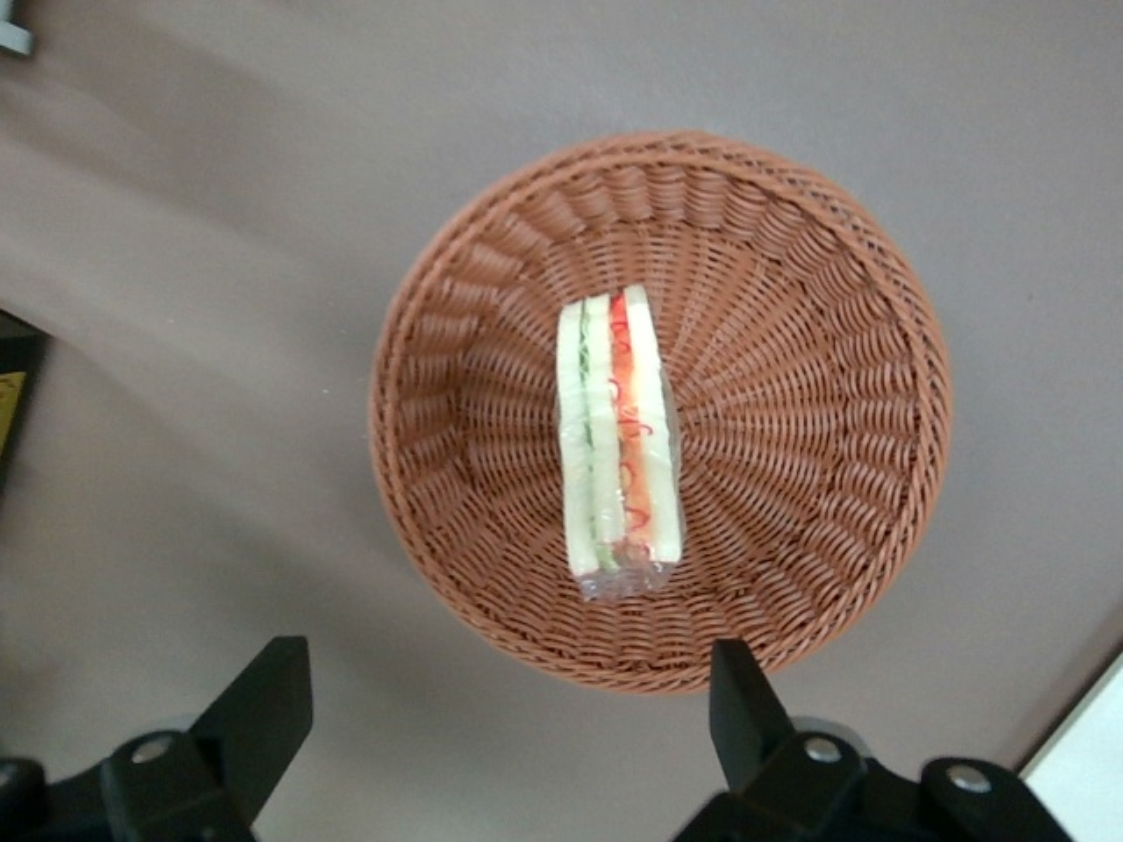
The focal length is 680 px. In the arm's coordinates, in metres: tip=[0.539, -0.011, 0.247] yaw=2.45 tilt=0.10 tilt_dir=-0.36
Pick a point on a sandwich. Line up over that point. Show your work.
Sandwich: pixel (615, 442)
Where the gripper would land: (568, 484)
Error right in the image ≈ 0.020 m
Error up in the image ≈ 0.017 m
Image right, in the arm's axes = (cos(yaw), sin(yaw)) = (cos(2.45), sin(2.45)) = (-0.770, 0.638)
Image up, in the arm's axes = (-sin(yaw), cos(yaw)) = (-0.638, -0.770)
Move = error right × image right + error up × image up = 0.020 × (-0.770, 0.638) + 0.017 × (-0.638, -0.770) = (-0.026, 0.000) m
Goal = tip + move = (0.539, -0.011) + (-0.026, 0.000) = (0.513, -0.011) m
Length of the move = √((-0.026)² + 0.000²) = 0.026 m
Lined up before the move (within 0.02 m)? 0.026 ≥ 0.02, so no
